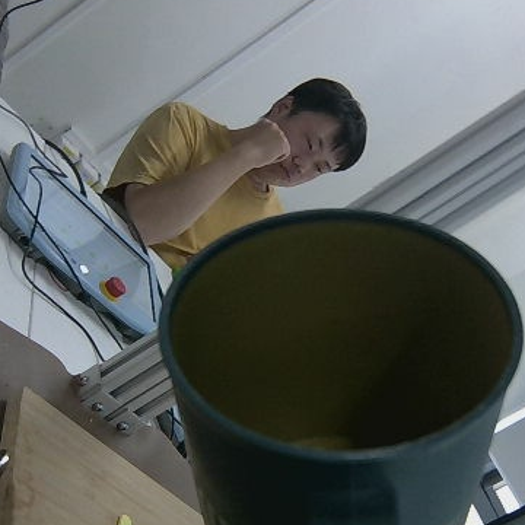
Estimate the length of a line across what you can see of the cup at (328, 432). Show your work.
True span ≈ 6.2 cm
Edge pixels: (185, 432), (492, 432)
Apparent span = 492 - 185 = 307 px
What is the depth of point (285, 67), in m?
2.443
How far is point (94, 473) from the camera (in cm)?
50.7
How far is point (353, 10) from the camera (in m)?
2.382
